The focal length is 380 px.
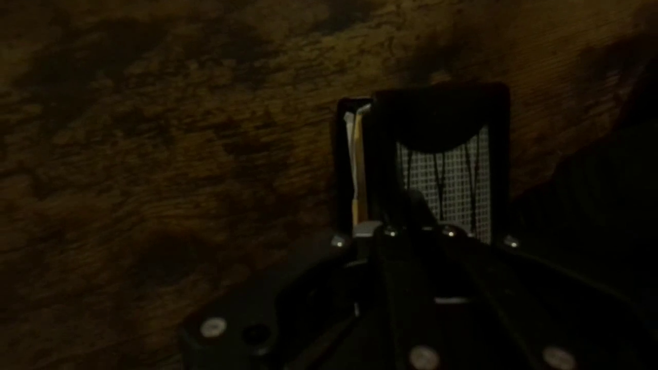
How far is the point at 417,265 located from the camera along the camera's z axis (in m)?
0.101

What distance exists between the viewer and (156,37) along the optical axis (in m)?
0.165

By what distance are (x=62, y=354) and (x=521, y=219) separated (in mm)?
237

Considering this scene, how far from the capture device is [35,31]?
0.506 ft

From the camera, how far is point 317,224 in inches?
7.59

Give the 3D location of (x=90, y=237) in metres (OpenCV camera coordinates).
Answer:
(-0.108, 0.023, 0.169)

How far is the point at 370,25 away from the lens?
186 mm

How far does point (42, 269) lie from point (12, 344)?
36 millimetres

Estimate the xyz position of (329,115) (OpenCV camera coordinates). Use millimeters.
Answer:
(-1, -35, 187)

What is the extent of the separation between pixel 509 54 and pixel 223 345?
203 mm

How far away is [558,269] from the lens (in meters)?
0.107

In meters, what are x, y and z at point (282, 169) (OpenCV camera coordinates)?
(-0.024, -0.008, 0.185)

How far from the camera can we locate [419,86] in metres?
0.196

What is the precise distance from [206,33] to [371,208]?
0.352 feet

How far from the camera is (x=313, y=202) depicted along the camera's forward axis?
191 mm

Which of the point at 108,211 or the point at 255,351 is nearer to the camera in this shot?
the point at 255,351

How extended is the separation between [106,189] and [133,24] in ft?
0.239

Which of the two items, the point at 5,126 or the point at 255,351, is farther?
the point at 5,126

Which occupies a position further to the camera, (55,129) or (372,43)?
(372,43)

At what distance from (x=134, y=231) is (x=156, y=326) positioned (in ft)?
0.154

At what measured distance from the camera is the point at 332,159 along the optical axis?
19.0 cm
